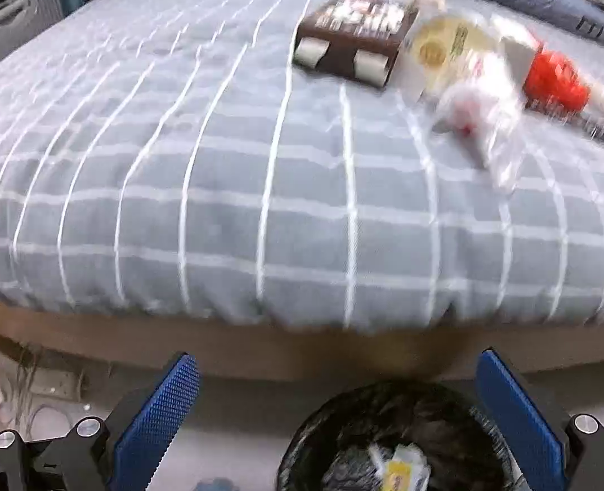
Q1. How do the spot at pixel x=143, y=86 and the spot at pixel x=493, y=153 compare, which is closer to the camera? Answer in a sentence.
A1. Looking at the spot at pixel x=143, y=86 and the spot at pixel x=493, y=153, the camera sits closer to the spot at pixel x=493, y=153.

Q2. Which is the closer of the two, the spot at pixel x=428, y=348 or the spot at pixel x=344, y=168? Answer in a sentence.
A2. For the spot at pixel x=428, y=348 versus the spot at pixel x=344, y=168, closer to the camera is the spot at pixel x=344, y=168.

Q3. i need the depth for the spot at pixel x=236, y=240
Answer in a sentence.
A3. The spot at pixel x=236, y=240 appears at a camera distance of 19.0 cm.

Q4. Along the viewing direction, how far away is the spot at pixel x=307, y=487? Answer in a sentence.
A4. The camera is separated from the spot at pixel x=307, y=487 by 38.2 cm.

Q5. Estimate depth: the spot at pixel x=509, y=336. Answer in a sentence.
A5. The depth at the spot at pixel x=509, y=336 is 26.4 cm.

